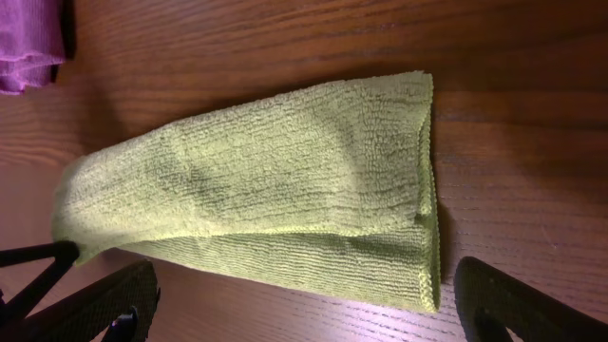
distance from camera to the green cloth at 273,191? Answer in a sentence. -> It's about 166mm away.
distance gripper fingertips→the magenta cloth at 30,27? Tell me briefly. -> My estimate: 364mm.
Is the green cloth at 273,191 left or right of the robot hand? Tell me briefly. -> Left, that's it.
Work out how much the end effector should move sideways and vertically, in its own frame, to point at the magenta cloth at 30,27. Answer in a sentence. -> Move 258mm left and 74mm up.
